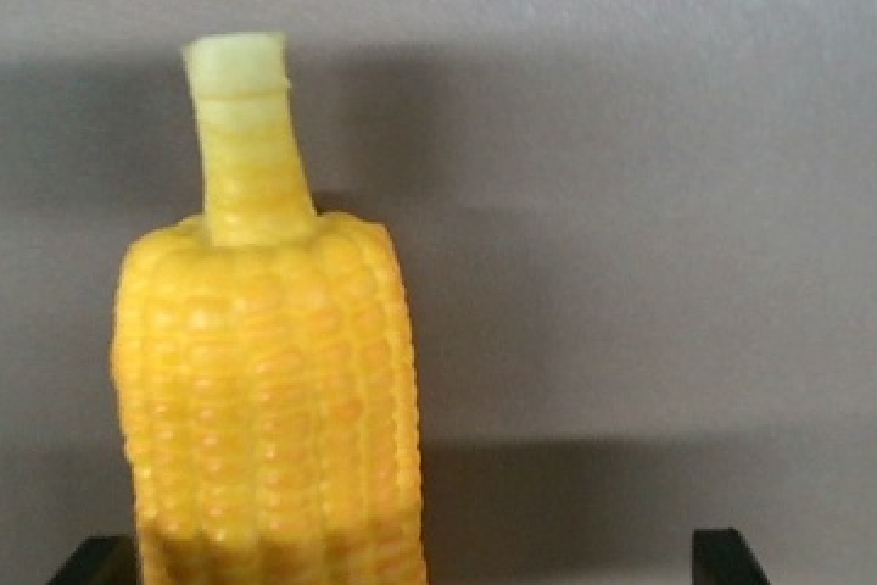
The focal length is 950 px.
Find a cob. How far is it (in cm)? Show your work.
Position in the image: (276, 491)
Edges: (120, 421), (417, 402)
Size in pixels = √((417 − 120)² + (421 − 402)²) = 298 px
True size ≈ 4.7 cm
Distance = focal length × true size / size in pixels = 950 × 4.7 / 298 = 15.0 cm
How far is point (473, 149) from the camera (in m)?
0.174
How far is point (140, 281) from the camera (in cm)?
14.4
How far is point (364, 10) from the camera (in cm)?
16.9
